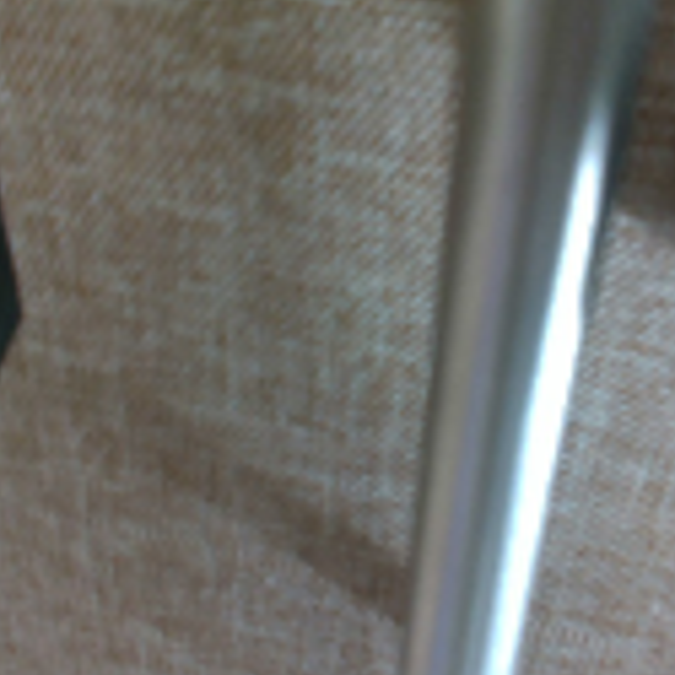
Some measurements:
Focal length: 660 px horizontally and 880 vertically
<question>What's the range from the camera to point (x=245, y=310), in cm? Leave out the unit.</question>
<answer>9.5</answer>
<question>Range to point (x=224, y=164), in cm? Leave out the unit.</question>
<answer>8.7</answer>
<question>distance camera point (x=299, y=207)
(in cm) Leave out the unit.</question>
<answer>8.7</answer>
<question>If I'm looking through this camera, how far away is point (x=283, y=240), in cm? Leave out the unit.</question>
<answer>8.9</answer>
<question>How far off is point (x=202, y=272) from point (x=245, y=310), in cm? Leave out the unit.</question>
<answer>0.7</answer>
<question>Along the viewing direction, how far away is point (x=202, y=272), in cm? Leave out the unit.</question>
<answer>9.4</answer>
<question>At what distance from the camera does point (x=251, y=132) appear, in cm? Leave out the unit.</question>
<answer>8.4</answer>
<question>Is point (x=143, y=197) less than 22 centimetres out from the lens?</question>
<answer>yes</answer>
